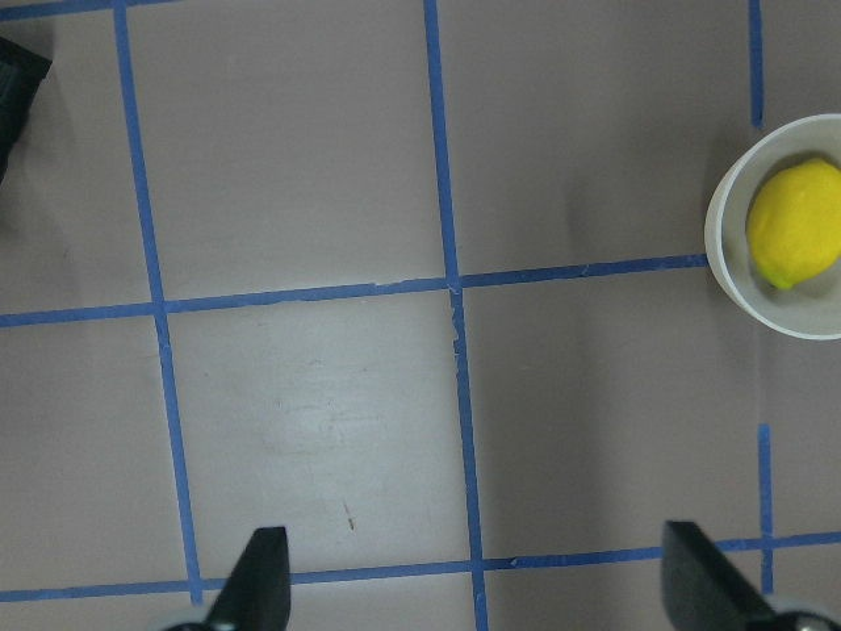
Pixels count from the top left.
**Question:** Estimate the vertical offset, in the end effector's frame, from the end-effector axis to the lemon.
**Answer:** 4.0 inches up.

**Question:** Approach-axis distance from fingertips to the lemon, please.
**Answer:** 10.9 inches.

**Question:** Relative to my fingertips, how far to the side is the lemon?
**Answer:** 9.6 inches to the right.

